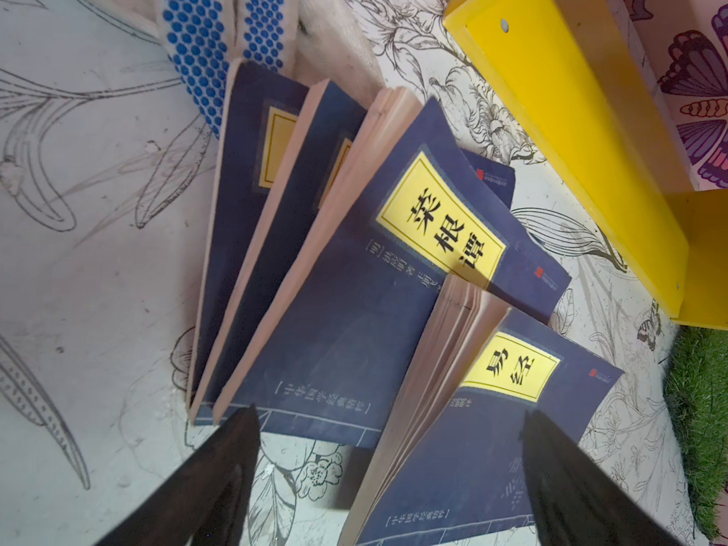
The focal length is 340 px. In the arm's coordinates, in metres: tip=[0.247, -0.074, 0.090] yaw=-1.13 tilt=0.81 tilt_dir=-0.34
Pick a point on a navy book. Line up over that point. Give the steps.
Navy book: at (332, 115)
Spot straight below the gripper: (310, 383)
Gap right in the image: about 0.004 m
Gap up in the image: about 0.099 m
Image right, in the arm's axes = (cos(yaw), sin(yaw)) = (cos(-1.13), sin(-1.13)) = (0.427, -0.904)
Image up, in the arm's axes = (-sin(yaw), cos(yaw)) = (0.904, 0.427)
Move = gap right * image right + gap up * image up = 0.004 * (0.427, -0.904) + 0.099 * (0.904, 0.427) = (0.091, 0.039) m
New position = tip + move = (0.247, -0.074) + (0.091, 0.039) = (0.338, -0.035) m
Distance to move = sqrt(0.091^2 + 0.039^2) = 0.099 m
Already lined up (within 0.02 m)? 0.099 >= 0.02, so no
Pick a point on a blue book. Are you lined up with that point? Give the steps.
Blue book: at (264, 98)
Spot straight below the gripper: (310, 383)
Gap right in the image: about -0.019 m
Gap up in the image: about 0.104 m
Image right, in the arm's axes = (cos(yaw), sin(yaw)) = (cos(-1.13), sin(-1.13)) = (0.427, -0.904)
Image up, in the arm's axes = (-sin(yaw), cos(yaw)) = (0.904, 0.427)
Move = gap right * image right + gap up * image up = -0.019 * (0.427, -0.904) + 0.104 * (0.904, 0.427) = (0.086, 0.062) m
New position = tip + move = (0.247, -0.074) + (0.086, 0.062) = (0.333, -0.012) m
Distance to move = sqrt(0.086^2 + 0.062^2) = 0.106 m
Lined up (within 0.02 m)? 0.106 >= 0.02, so no
